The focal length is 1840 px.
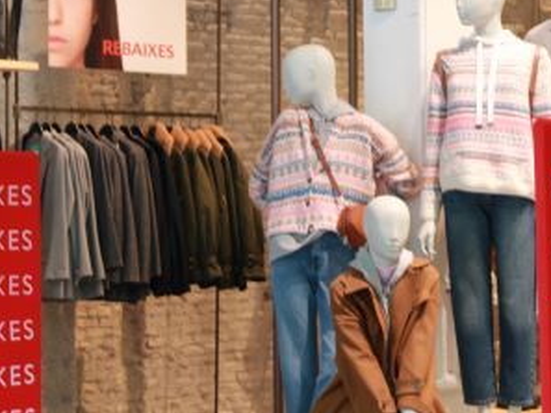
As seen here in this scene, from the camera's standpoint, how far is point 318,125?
6469mm

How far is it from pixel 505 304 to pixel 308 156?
85 centimetres

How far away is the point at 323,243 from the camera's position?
639cm

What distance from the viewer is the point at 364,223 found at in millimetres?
5768

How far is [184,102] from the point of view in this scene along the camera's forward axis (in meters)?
10.1

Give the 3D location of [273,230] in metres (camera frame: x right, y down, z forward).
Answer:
(-0.01, 0.08, 6.45)

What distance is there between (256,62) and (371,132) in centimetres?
407

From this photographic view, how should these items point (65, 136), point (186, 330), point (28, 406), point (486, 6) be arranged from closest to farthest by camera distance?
1. point (28, 406)
2. point (486, 6)
3. point (65, 136)
4. point (186, 330)

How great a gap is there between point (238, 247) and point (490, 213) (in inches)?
105

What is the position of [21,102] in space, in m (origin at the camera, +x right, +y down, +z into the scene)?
(-1.29, -0.53, 9.41)

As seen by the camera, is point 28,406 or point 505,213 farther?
point 505,213

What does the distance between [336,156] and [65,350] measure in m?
3.47

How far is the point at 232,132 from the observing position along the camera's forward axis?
1026cm

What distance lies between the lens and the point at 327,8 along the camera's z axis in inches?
423

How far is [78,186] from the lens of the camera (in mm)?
8350

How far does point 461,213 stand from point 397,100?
54 cm

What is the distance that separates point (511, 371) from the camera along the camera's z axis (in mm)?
6327

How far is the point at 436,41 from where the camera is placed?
654cm

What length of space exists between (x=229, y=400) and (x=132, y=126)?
207 centimetres

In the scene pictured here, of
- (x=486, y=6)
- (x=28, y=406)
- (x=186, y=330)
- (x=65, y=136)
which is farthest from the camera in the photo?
(x=186, y=330)

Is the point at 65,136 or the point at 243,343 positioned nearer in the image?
the point at 65,136

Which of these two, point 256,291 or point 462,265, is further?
point 256,291

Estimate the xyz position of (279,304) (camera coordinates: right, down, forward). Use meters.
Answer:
(0.01, 0.35, 6.49)
